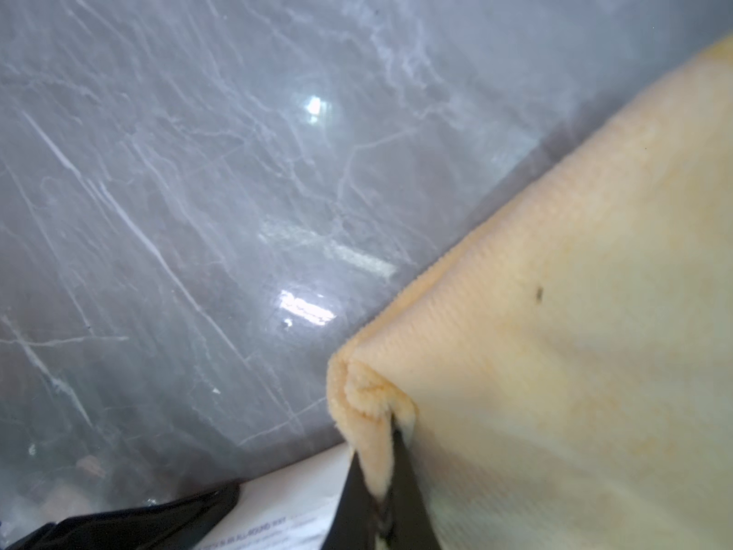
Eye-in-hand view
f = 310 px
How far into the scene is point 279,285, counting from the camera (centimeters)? It's 11.2 centimeters away.
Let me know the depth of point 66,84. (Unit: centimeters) Roughly 11.7 centimeters from the viewpoint.
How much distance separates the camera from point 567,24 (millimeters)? I'd say 70 millimeters.
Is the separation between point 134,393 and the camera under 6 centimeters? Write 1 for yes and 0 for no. 0
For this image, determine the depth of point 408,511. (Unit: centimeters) That's 6.5 centimeters.
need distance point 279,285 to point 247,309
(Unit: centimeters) Close to 1.7 centimeters.
